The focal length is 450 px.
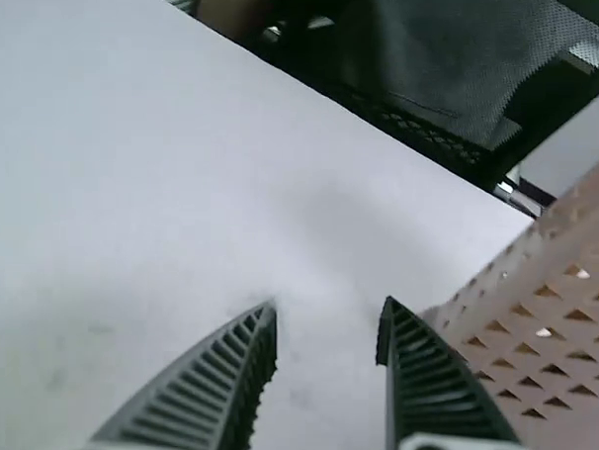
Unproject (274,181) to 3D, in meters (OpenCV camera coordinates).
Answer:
(-0.018, -0.031, 0.322)

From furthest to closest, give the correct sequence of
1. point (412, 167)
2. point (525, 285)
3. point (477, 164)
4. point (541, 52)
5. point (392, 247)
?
point (477, 164) > point (541, 52) > point (412, 167) > point (392, 247) > point (525, 285)

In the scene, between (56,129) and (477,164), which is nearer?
(56,129)

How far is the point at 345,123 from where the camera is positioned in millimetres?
417

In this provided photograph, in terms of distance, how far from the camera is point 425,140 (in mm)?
698

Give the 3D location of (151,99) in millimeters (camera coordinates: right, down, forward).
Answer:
(-108, -92, 331)

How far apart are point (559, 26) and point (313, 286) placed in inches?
20.02

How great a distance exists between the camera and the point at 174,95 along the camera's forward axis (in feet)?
1.13

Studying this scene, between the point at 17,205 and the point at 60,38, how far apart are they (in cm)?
17.1

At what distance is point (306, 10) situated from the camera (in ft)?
2.30

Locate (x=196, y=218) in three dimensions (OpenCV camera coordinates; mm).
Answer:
(-62, -4, 271)

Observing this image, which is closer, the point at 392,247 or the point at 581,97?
the point at 392,247

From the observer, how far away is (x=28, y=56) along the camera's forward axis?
310 millimetres

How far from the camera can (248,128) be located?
0.35m

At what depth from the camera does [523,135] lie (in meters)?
0.65

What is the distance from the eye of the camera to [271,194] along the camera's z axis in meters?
0.31

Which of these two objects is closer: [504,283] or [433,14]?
[504,283]

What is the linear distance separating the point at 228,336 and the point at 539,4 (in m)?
0.61

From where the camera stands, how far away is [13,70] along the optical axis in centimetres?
29.5

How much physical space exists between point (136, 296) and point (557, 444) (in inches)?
9.11

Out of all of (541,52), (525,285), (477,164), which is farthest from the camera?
(477,164)

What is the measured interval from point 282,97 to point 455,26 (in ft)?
1.12

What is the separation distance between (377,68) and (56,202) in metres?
0.56
